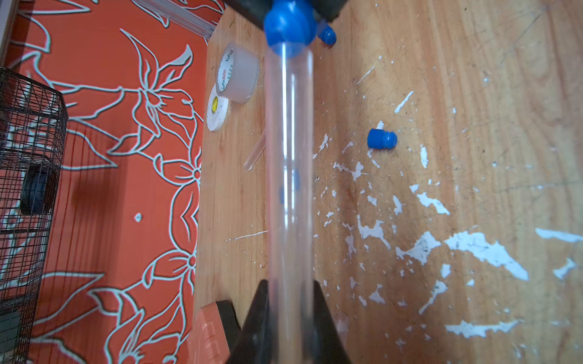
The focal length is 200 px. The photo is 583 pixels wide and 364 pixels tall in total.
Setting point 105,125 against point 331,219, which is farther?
point 105,125

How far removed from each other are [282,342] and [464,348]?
0.453 feet

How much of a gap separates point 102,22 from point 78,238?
0.504 m

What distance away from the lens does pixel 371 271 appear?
0.579 ft

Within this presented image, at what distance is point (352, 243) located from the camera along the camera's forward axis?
192 millimetres

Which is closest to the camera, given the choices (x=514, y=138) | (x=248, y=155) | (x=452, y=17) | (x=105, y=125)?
(x=514, y=138)

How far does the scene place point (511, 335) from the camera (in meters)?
0.112

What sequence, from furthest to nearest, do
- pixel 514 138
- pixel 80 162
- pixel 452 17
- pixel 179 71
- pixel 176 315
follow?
pixel 179 71 > pixel 176 315 > pixel 80 162 > pixel 452 17 > pixel 514 138

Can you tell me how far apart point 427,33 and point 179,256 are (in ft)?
2.156

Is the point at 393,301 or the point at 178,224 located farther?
the point at 178,224

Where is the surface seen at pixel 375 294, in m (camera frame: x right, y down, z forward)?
(0.067, 0.093, 0.172)

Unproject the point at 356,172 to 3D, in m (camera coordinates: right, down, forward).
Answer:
(0.059, -0.004, 0.196)

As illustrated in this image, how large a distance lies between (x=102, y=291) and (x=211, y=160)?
358mm

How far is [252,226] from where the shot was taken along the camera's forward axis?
33.9 centimetres

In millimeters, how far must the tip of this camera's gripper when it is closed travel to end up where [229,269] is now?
341

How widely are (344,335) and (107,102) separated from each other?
679mm

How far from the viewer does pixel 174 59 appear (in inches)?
24.71

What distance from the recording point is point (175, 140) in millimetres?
596

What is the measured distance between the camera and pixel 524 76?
0.117 metres

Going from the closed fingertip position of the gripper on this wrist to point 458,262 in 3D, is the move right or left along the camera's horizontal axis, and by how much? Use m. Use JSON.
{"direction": "right", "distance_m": 0.106}

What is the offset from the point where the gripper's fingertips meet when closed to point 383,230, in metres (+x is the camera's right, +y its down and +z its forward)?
(0.074, -0.008, 0.076)

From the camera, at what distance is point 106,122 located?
0.500m

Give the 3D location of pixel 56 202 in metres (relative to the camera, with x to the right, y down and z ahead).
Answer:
(-0.497, 0.052, 0.425)

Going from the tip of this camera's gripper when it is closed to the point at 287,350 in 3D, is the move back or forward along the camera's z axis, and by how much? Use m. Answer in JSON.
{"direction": "back", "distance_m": 0.035}

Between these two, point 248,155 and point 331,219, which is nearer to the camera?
point 331,219

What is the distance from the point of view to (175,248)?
1.817ft

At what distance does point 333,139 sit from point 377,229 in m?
0.096
